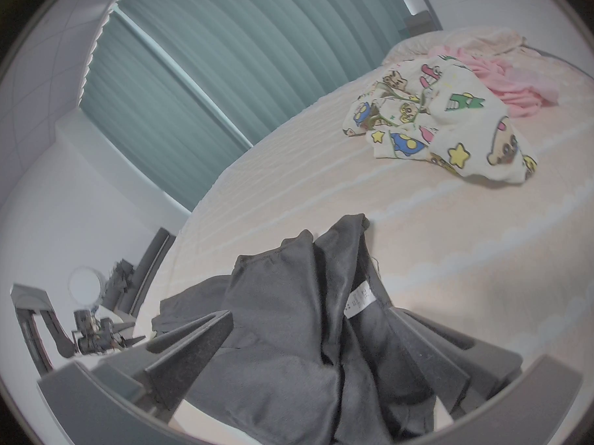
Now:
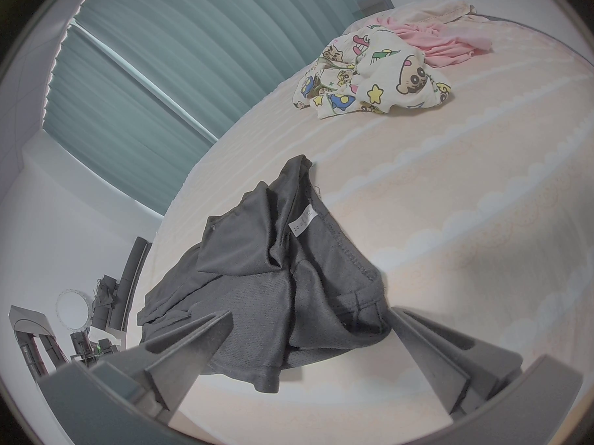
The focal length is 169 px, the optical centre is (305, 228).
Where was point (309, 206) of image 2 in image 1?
[366, 285]
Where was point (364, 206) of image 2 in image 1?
[432, 306]
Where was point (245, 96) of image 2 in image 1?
[282, 105]
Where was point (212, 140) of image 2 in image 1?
[245, 145]
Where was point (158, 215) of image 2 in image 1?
[185, 210]
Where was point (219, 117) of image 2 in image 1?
[254, 122]
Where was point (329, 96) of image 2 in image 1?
[392, 135]
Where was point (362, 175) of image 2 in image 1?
[434, 262]
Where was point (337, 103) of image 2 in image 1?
[401, 146]
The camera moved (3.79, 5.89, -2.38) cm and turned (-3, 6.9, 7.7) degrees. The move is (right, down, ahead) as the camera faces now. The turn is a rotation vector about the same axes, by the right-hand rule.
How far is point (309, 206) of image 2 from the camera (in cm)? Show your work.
In image 1: (366, 285)
Lens distortion: small
With the camera's turn undone = (366, 285) rotated by (3, -6.9, -7.7) degrees = (349, 267)
Shift in y = 267 - 206 = 61 px
Pixels from centre = 267 - 228 = 39 px
Depth = (focal length * move down - pixels from centre * move ahead) / shift = (169 * 5.89 - 39 * (-2.38)) / 61 = (995.41 - (-92.82)) / 61 = 1088.23 / 61 = 17.8 cm
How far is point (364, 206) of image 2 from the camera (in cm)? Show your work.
In image 1: (432, 306)
Lens distortion: too large to triangulate
Depth: about 13.8 cm
